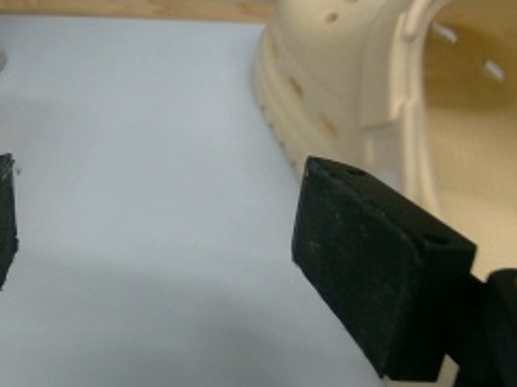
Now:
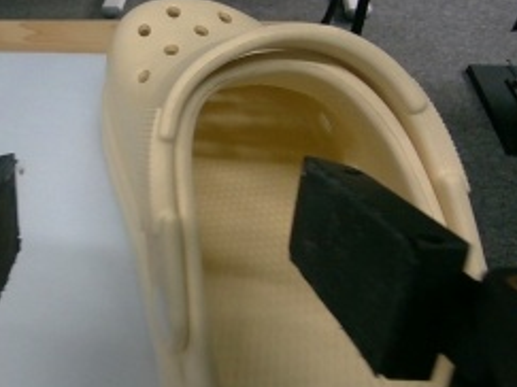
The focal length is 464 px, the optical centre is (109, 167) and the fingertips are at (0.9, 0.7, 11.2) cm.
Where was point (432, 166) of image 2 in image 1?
out of view
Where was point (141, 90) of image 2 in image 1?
[331, 28]
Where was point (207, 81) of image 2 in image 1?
out of view
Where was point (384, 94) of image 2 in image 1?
out of view
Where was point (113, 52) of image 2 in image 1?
[283, 5]
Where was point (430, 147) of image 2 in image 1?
out of view
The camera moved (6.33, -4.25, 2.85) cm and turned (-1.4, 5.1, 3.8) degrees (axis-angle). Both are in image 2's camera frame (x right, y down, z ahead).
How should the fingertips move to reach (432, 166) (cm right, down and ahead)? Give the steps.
In image 1: out of view, so can't triangulate
Depth by eye ≈ 12.5 cm
Right of the camera = (x − centre x) × depth / focal length = (432 − 109) × 12.5 / 464 = 8.7 cm
Down from the camera = (y − centre y) × depth / focal length = (166 − 167) × 12.5 / 464 = 0.0 cm
Offset = (right, down, depth) − fingertips = (8.7, 0.0, 12.5) − (0.9, 0.7, 11.2) = (7.8, -0.7, 1.3) cm
Between the fingers? no
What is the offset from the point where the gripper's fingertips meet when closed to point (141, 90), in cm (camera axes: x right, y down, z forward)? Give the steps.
In image 1: (331, 28)
Lens distortion: small
With the camera's turn undone = (331, 28) rotated by (1.4, -5.1, -3.8) degrees = (274, 8)
Disparity in x = 274 − 141 = 133 px
Pixels from centre = 274 − 109 = 165 px
Depth = (focal length × move right − pixels from centre × move ahead) / disparity = (464 × 6.33 − 165 × 2.85) / 133 = (2937.12 − 470.25) / 133 = 2466.87 / 133 = 18.5 cm
Right of the camera = (x − centre x) × depth / focal length = (141 − 109) × 18.5 / 464 = 1.3 cm
Down from the camera = (y − centre y) × depth / focal length = (90 − 167) × 18.5 / 464 = -3.1 cm
Offset = (right, down, depth) − fingertips = (1.3, -3.1, 18.5) − (0.9, 0.7, 11.2) = (0.4, -3.8, 7.3) cm
Between the fingers? no
